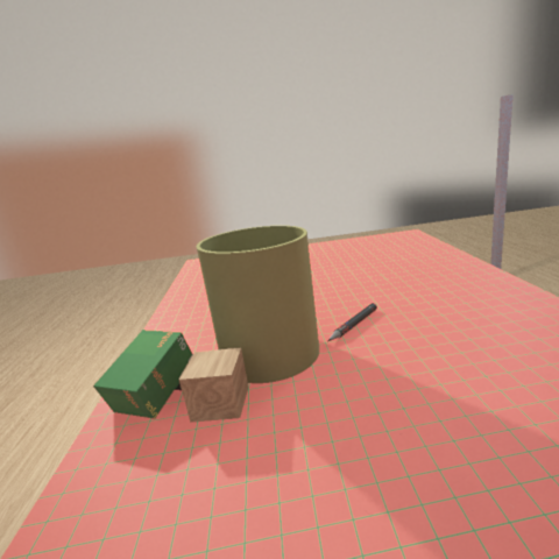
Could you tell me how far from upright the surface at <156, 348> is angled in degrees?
74°

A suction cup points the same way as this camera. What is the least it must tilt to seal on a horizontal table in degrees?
71°

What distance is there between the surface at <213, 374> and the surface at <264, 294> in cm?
8.6 cm

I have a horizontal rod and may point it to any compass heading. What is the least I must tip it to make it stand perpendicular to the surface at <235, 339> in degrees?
0°

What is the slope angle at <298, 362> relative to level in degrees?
90°

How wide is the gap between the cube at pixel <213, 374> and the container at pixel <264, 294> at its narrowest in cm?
0.7 cm

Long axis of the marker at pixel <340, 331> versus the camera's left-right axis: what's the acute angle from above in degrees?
47°

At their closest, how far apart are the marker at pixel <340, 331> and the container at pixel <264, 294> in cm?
1.0 cm

